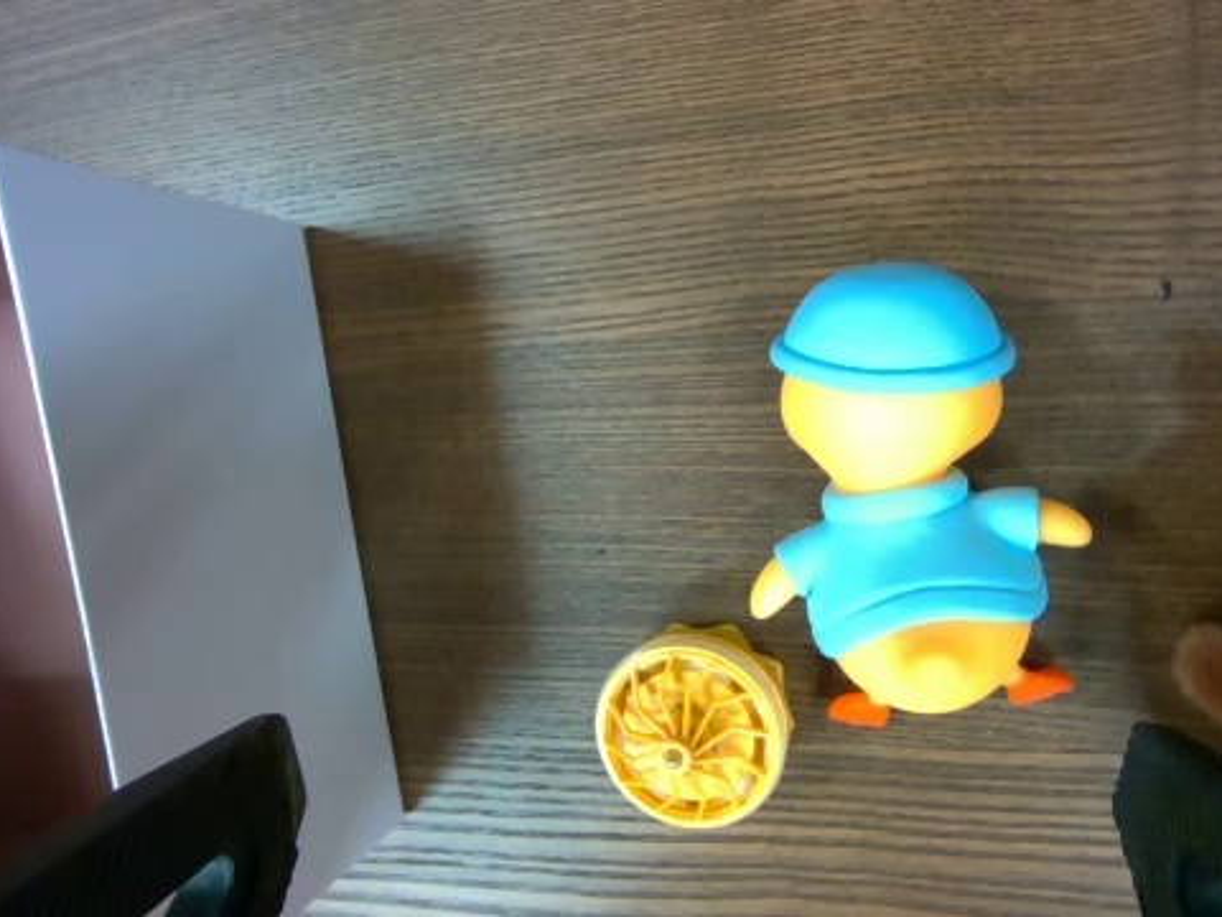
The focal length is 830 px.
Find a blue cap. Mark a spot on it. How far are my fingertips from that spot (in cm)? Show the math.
Where the fingertips would meet: at (713, 759), depth ≈ 9.5 cm
Blue cap: at (894, 332), depth ≈ 17.3 cm
Forward = object depth - fingertip depth = 17.3 - 9.5 = 7.8 cm
Right of the fingertips ≈ 3.8 cm
Down from the fingertips ≈ -6.1 cm
Straight-line distance = √(forward² + right² + down²) = √(7.8² + 3.8² + (-6.1)²) = 10.6 cm
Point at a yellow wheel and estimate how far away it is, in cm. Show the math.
Location: (691, 699)
Edges: (693, 630), (693, 826)
Size in pixels = 826 - 630 = 196 px
Actual size ≈ 5.0 cm
Distance = focal length × actual size / size in pixels = 830 × 5.0 / 196 = 21.2 cm
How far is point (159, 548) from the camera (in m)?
0.189
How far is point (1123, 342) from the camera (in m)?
0.206
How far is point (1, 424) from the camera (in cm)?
28.0
